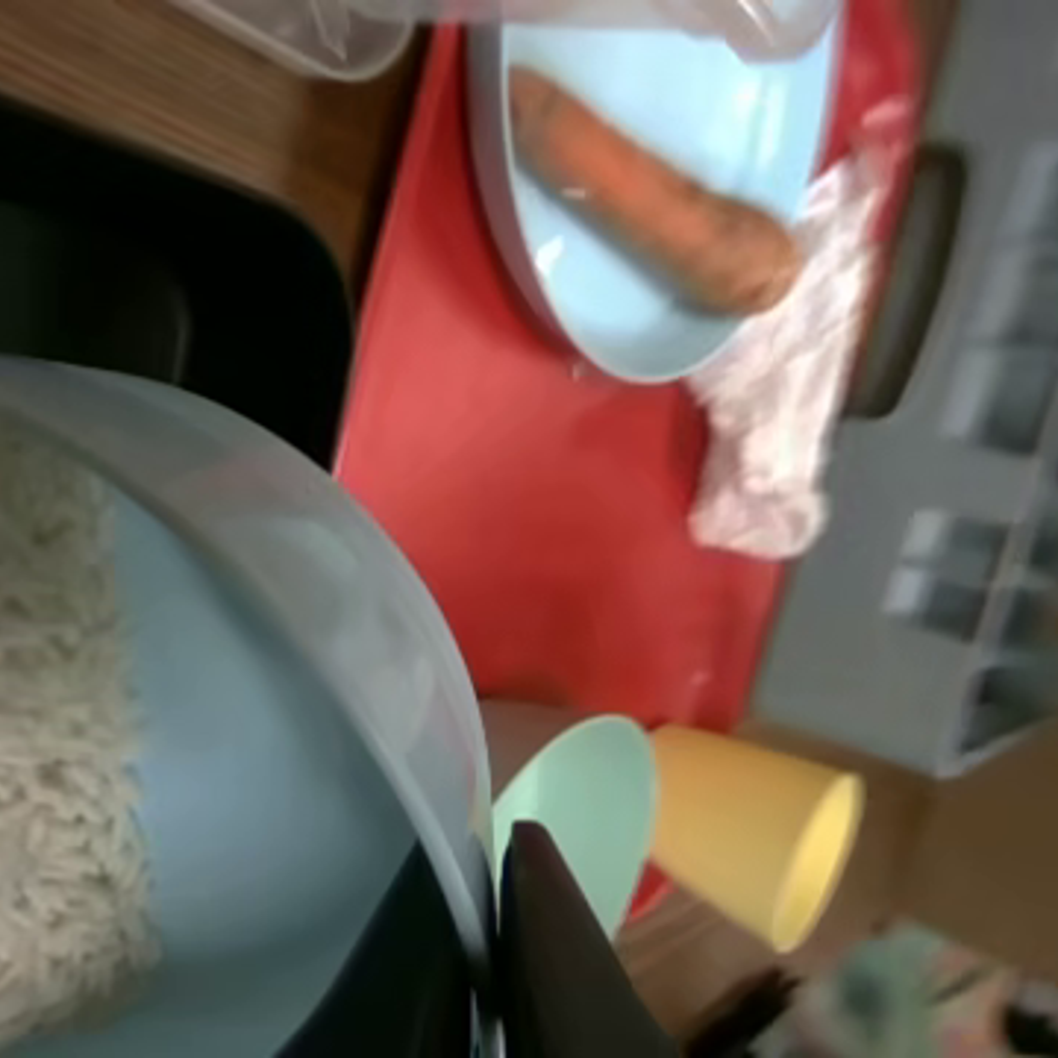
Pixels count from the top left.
For someone behind the camera facing the same way, is the carrot on their right-hand side? Yes
Which way should the carrot slide to reach the nearer side edge of the photo, left or right? Right
